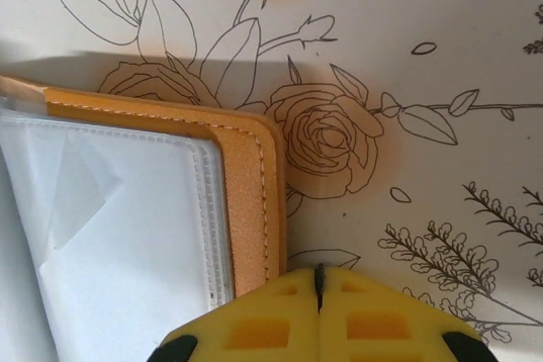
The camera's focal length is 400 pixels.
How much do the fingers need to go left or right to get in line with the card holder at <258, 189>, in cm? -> 1.2 cm to the left
